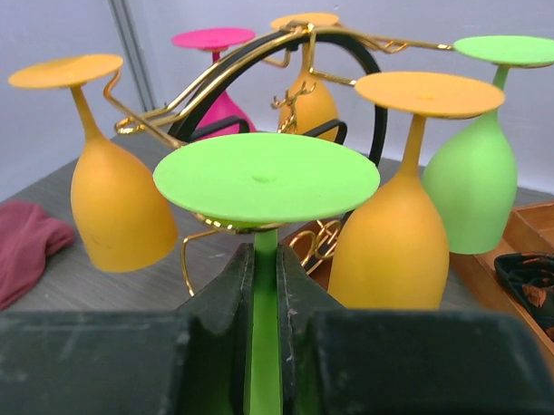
<question>The point at (536, 322): how much farther than the point at (277, 198) (cm)? Answer in a sentence.</question>
<answer>In this image, the point at (536, 322) is behind the point at (277, 198) by roughly 22.2 cm.</answer>
<question>From the camera, how far is the point at (316, 33) (cm)? Answer in a sentence.</question>
<answer>Measured from the camera, the point at (316, 33) is 24.7 cm away.</answer>
<question>Between the point at (222, 202) and the point at (17, 168), which is further from where the shot was taken? Answer in a sentence.</question>
<answer>Comparing the point at (17, 168) with the point at (222, 202), the object at greater depth is the point at (17, 168).</answer>
<question>How far does the point at (190, 233) lie from the point of view of this shot (cm)? Answer in a sentence.</question>
<answer>From the viewpoint of this photo, the point at (190, 233) is 51.7 cm away.</answer>
<question>Work out how far the point at (534, 311) is from the camera's viewpoint. Use cm. Answer in a sentence.</question>
<answer>Measured from the camera, the point at (534, 311) is 33.3 cm away.</answer>
